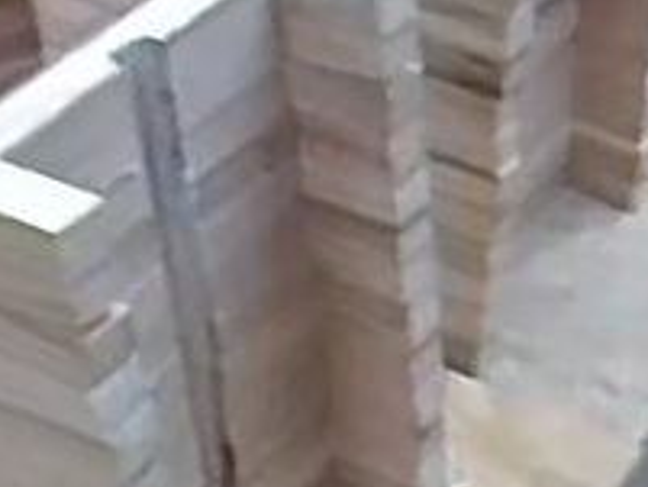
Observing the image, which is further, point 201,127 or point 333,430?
point 333,430

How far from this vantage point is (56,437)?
0.558 meters

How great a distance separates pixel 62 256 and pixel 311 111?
15.2cm

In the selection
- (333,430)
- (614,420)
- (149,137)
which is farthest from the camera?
(614,420)

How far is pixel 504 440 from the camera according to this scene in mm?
798

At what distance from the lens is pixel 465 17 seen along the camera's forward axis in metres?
0.757

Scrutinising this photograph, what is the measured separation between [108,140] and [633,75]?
0.372 meters

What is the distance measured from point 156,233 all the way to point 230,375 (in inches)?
2.88

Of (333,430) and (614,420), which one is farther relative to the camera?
(614,420)

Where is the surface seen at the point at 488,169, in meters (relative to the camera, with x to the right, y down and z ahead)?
(0.065, -0.029, 0.786)

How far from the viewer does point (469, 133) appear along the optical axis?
77.5cm

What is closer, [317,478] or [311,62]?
[311,62]

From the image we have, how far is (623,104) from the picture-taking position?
0.896 meters

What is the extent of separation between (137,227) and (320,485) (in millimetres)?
179

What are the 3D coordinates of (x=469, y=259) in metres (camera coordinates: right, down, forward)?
(0.059, 0.007, 0.807)

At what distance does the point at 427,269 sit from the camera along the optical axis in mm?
656

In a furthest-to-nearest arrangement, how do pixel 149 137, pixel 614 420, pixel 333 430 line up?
pixel 614 420
pixel 333 430
pixel 149 137

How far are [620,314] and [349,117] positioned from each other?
0.288 metres

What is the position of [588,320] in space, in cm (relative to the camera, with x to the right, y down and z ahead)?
(11.8, 3.4, 87.7)

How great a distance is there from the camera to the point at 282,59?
63.0cm

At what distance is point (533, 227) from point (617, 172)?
4.7cm

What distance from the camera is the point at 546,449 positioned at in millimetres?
794

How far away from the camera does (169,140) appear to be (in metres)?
0.599
